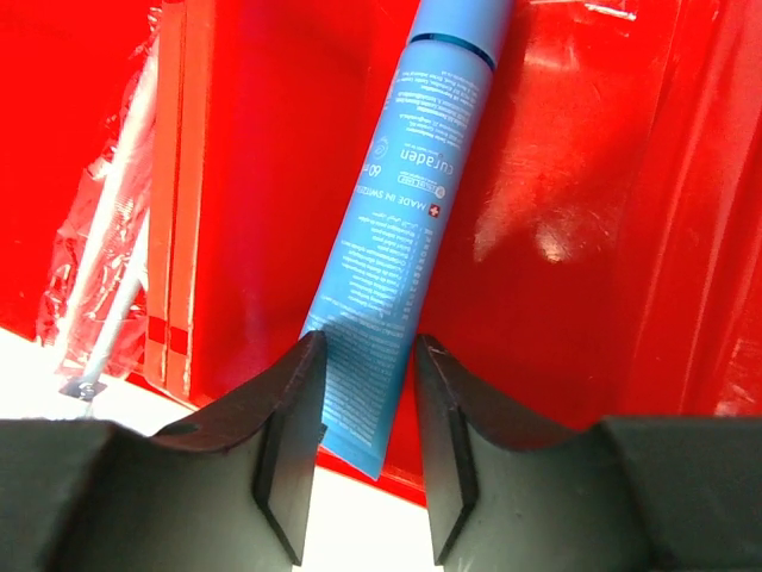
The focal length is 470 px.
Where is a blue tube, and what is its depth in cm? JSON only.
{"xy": [369, 298], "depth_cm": 13.8}
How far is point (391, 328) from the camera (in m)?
0.14
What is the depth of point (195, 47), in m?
0.12
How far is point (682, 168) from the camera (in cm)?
13.7
